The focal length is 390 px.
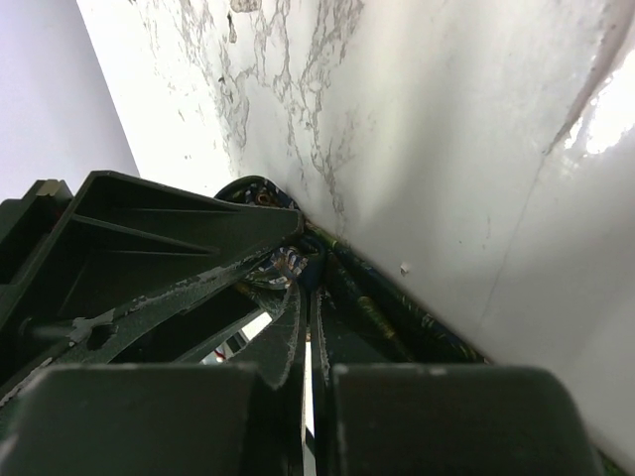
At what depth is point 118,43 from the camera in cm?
35.2

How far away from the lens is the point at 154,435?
0.031m

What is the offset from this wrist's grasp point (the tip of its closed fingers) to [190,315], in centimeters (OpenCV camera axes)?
(-4.9, 1.0, 0.8)

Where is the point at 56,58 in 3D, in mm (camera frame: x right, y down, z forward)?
(-349, -243, 515)

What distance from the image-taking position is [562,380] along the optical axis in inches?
3.30

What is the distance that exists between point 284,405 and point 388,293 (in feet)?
0.276

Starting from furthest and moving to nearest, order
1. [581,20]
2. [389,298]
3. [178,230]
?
[178,230] → [389,298] → [581,20]

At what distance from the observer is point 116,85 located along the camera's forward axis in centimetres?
46.2

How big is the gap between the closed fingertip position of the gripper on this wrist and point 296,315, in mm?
40

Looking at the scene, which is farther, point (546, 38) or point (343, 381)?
point (546, 38)

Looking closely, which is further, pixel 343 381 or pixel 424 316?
pixel 424 316

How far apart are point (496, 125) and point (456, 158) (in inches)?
0.48

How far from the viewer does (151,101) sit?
0.329 metres

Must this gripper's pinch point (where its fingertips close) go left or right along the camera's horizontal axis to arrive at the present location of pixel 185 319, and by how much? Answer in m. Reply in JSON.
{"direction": "left", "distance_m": 0.051}

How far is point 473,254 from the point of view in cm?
9.2

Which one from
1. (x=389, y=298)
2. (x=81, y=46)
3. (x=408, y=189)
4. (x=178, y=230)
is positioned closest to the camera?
(x=408, y=189)

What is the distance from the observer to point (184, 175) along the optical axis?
332mm

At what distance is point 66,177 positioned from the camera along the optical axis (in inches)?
23.73

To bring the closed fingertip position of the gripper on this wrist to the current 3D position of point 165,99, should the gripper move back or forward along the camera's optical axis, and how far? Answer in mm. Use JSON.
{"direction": "forward", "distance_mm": 138}

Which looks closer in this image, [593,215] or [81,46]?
[593,215]

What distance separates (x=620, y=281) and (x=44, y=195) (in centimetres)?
16.7

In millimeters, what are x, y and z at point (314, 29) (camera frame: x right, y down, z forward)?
(0, -59, 109)

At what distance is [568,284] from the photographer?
74 mm

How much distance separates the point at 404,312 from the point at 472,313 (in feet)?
0.084

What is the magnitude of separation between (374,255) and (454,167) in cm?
4.8

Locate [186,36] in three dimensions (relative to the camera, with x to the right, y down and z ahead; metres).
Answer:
(-0.066, -0.104, 0.197)
